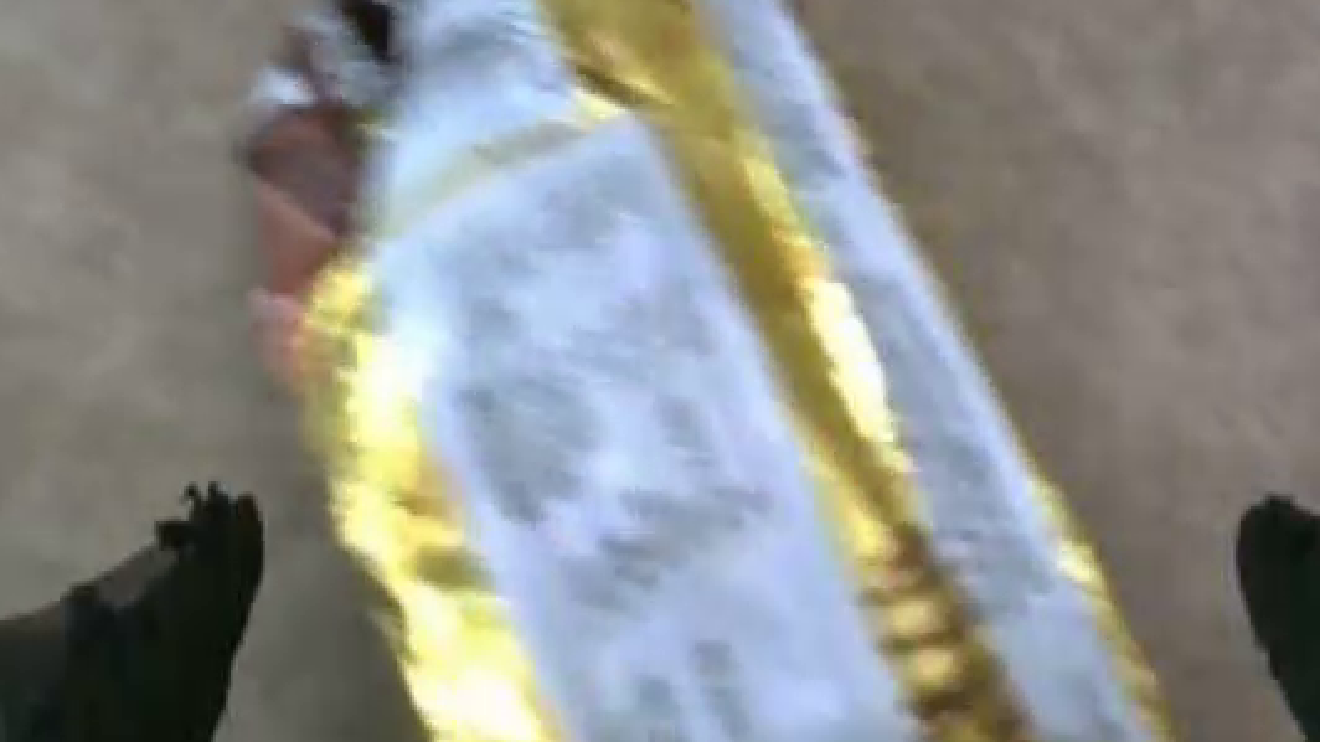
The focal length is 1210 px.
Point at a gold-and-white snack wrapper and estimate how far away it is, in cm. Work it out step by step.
Location: (705, 718)
Edge pixels: (430, 736), (1026, 457)
Size in pixels = √((1026 − 430)² + (736 − 457)²) = 658 px
True size ≈ 6.5 cm
Depth = focal length × true size / size in pixels = 1210 × 6.5 / 658 = 12.0 cm
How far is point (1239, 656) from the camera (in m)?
0.14
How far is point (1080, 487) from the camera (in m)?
0.14
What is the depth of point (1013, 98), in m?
0.15
